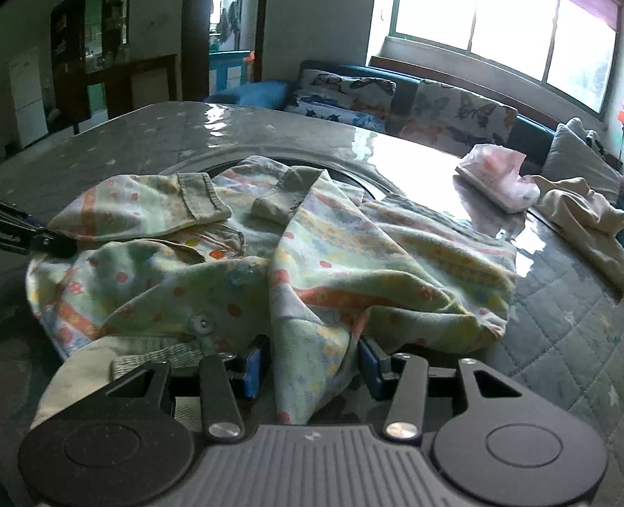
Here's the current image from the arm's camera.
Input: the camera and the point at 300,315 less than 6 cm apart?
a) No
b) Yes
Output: a
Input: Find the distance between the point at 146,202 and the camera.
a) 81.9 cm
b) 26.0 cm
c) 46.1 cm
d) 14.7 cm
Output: b
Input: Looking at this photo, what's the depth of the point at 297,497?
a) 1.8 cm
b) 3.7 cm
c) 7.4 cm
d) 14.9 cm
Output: b
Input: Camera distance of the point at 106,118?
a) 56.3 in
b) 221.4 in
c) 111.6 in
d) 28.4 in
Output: c
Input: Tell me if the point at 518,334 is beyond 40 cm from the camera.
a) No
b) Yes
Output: a
